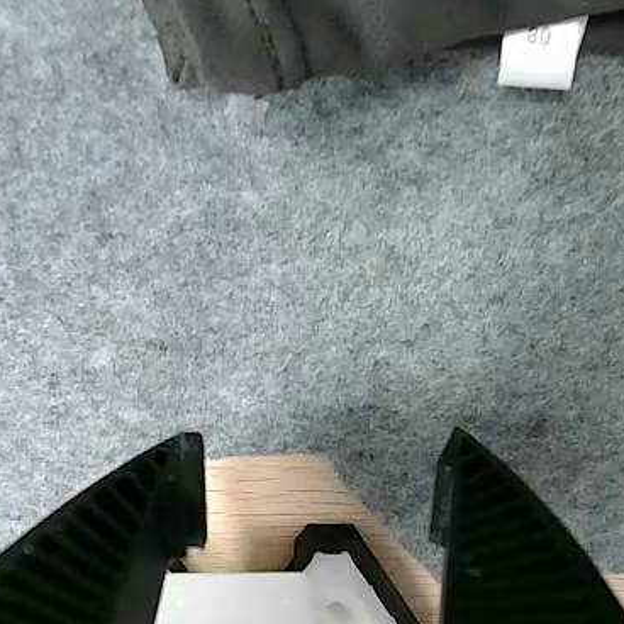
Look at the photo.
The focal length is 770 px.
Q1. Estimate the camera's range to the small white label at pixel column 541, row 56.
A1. 0.154 meters

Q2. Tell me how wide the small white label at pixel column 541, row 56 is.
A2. 0.016 meters

